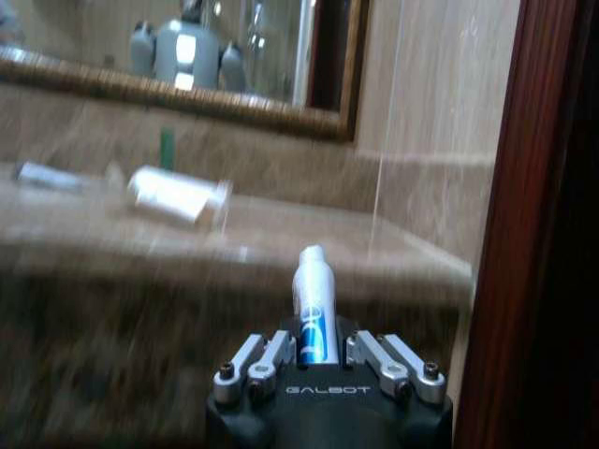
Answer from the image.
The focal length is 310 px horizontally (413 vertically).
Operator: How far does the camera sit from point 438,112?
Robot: 55.1cm
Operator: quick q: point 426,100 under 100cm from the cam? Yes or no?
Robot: yes
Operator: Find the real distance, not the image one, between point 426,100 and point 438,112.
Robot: 2.9cm
